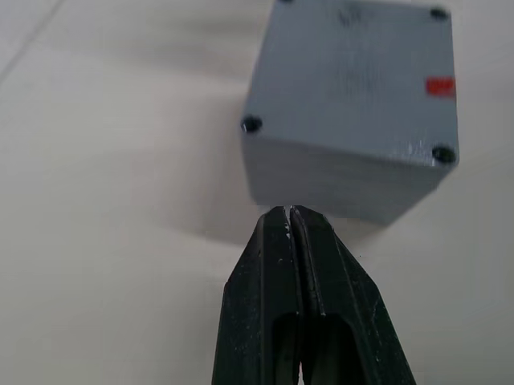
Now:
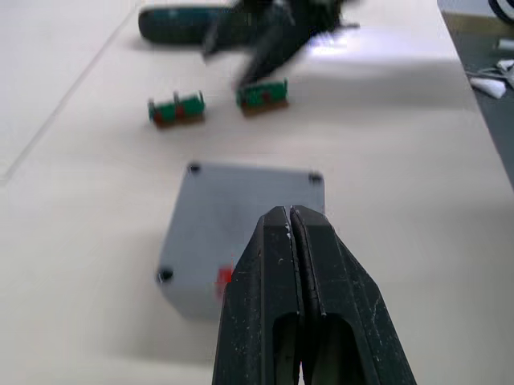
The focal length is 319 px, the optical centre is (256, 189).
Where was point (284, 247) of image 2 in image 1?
on the gripper
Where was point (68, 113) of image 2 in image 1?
out of view
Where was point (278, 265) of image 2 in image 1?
on the gripper
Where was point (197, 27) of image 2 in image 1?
out of view
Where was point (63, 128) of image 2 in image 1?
out of view
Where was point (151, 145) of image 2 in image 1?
out of view
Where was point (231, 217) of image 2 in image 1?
[313, 45]
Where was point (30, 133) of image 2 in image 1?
out of view
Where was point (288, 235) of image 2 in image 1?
on the gripper
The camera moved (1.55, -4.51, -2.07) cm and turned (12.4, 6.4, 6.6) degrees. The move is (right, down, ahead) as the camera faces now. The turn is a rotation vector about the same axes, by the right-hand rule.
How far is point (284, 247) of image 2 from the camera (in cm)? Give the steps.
Same point in image 1: it moves with the camera, so can't triangulate
Depth by eye ≈ 6.9 cm
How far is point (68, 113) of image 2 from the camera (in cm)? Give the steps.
Same point in image 1: out of view, so can't triangulate
Depth by eye ≈ 29.2 cm
